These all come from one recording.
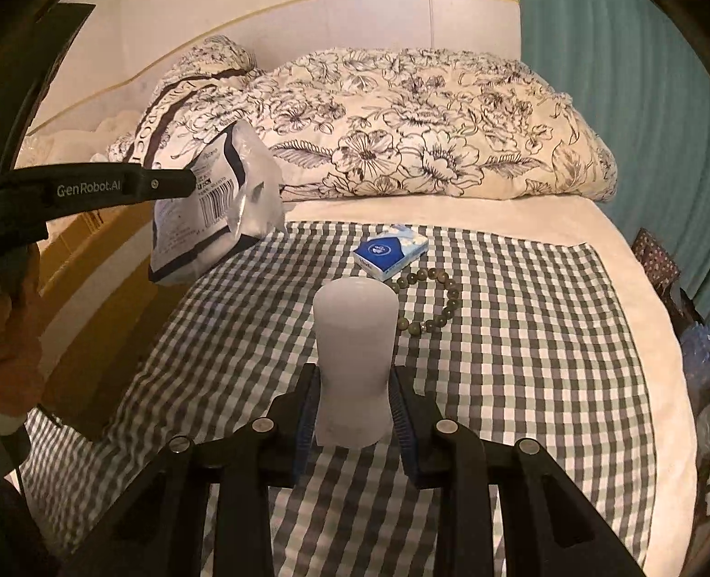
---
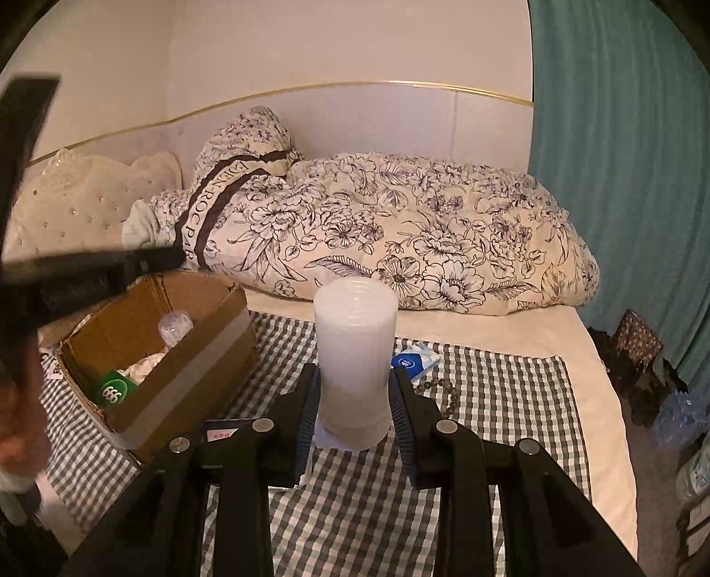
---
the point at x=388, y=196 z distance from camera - 69 centimeters.
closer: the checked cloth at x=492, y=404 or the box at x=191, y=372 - The box.
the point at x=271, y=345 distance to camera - 48 centimeters.
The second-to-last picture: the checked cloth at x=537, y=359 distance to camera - 20 centimeters.
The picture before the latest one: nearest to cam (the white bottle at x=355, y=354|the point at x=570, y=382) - The white bottle at x=355, y=354.
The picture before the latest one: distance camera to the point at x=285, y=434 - 7 centimeters.
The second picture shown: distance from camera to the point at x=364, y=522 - 23 centimeters.
